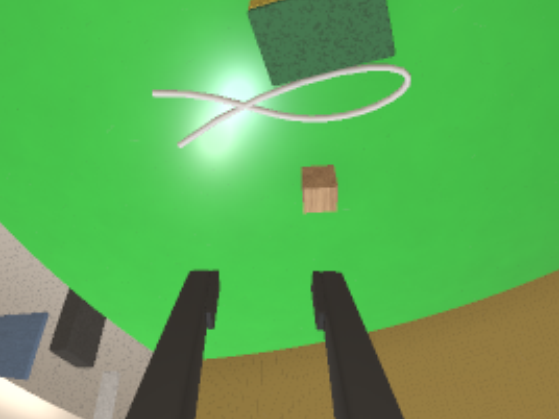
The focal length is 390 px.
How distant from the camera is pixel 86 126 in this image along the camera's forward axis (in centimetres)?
34.7

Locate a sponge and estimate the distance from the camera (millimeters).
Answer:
[322,26], 251 millimeters

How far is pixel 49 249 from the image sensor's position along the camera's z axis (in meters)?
0.493

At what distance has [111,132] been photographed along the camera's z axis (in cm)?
35.4

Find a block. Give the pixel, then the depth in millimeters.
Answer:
[320, 188], 366 millimeters

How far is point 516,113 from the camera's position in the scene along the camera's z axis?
0.345m

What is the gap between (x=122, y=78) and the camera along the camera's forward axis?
312 millimetres

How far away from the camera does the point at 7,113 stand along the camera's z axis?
331mm

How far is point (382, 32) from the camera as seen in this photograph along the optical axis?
0.834 ft

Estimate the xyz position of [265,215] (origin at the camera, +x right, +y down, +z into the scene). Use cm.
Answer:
(-1.5, 0.7, 44.0)

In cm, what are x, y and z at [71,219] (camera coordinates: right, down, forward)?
(-26.3, 2.0, 44.6)

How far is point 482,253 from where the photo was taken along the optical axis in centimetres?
51.6
